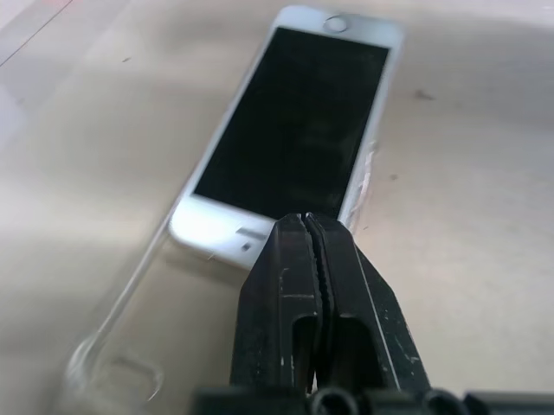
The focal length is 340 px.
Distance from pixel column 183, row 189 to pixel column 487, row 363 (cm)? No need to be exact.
Around 11 cm

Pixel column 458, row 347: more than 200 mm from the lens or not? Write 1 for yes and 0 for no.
0

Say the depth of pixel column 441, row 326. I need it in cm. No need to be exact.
Around 10 cm

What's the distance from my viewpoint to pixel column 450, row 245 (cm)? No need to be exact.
Around 11 cm

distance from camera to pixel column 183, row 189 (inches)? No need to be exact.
Around 5 in

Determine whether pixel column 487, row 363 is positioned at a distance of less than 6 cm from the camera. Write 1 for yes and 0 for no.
0

